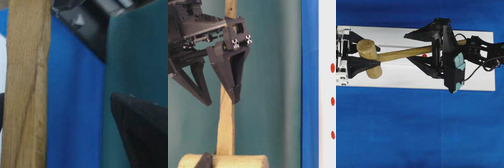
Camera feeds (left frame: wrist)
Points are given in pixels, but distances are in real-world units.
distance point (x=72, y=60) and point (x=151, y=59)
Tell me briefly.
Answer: The distance of point (x=72, y=60) from point (x=151, y=59) is about 0.141 meters.
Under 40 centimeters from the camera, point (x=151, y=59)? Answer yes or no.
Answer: No.
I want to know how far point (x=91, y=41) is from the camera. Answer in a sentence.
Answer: From where the picture was taken, point (x=91, y=41) is about 0.650 meters away.
